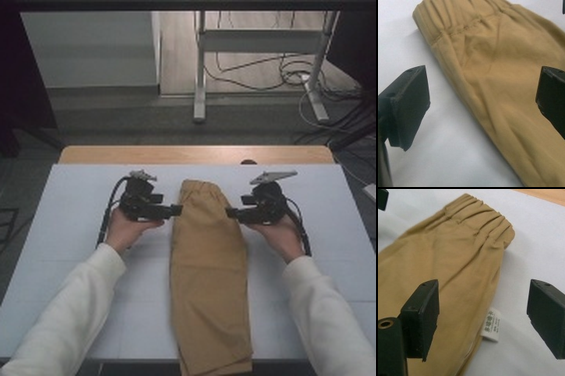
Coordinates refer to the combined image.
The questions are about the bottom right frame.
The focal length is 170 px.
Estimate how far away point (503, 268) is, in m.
0.180
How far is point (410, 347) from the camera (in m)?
0.063
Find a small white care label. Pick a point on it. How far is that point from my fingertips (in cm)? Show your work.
Where the fingertips would meet: at (481, 292), depth ≈ 11.2 cm
Small white care label: at (492, 325), depth ≈ 14.6 cm
Ahead = object depth - fingertip depth = 14.6 - 11.2 = 3.4 cm
Right of the fingertips ≈ 1.3 cm
Down from the fingertips ≈ 3.1 cm
Total distance = sqrt(ahead^2 + right^2 + down^2) = sqrt(3.4^2 + 1.3^2 + 3.1^2) = 4.8 cm
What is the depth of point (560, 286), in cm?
16.0
